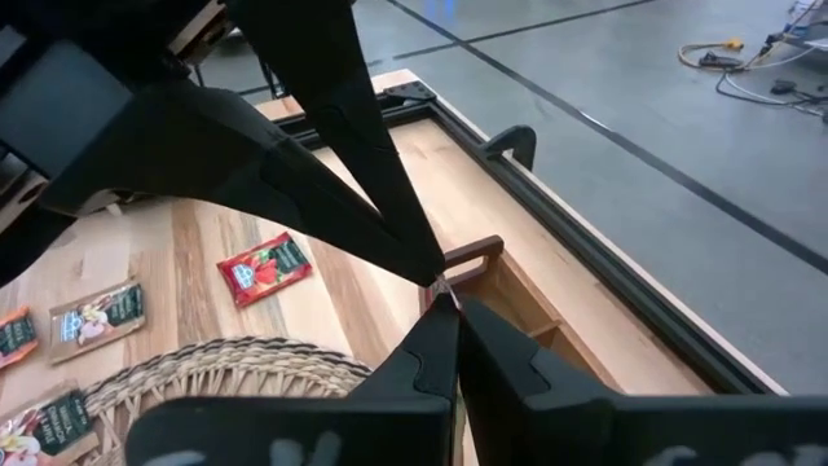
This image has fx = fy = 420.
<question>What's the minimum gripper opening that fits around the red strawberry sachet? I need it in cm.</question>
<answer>7.1</answer>
